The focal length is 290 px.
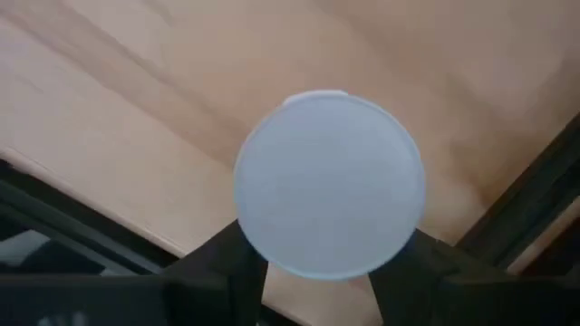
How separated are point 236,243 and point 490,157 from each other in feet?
0.568

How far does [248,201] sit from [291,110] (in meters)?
0.022

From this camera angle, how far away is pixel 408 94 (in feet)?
0.541

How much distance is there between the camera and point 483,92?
0.541 ft

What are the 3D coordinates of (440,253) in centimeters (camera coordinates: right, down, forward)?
(3.2, 1.9, 6.2)

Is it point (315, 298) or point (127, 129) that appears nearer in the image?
point (127, 129)

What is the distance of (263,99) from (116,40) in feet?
0.275

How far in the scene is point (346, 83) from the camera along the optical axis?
16.3 cm

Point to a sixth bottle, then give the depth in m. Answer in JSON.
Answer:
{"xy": [328, 184], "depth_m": 0.064}

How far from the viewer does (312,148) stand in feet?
0.207

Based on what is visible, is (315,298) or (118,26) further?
(315,298)

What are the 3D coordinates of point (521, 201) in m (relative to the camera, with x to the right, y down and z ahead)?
(0.142, 0.024, 0.176)

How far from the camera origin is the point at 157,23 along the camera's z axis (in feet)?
0.502

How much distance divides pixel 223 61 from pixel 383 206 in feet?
0.420

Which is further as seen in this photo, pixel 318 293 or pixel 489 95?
pixel 318 293

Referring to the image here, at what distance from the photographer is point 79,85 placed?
0.162m

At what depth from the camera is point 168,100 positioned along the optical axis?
16.5cm

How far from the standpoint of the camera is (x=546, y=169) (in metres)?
0.172
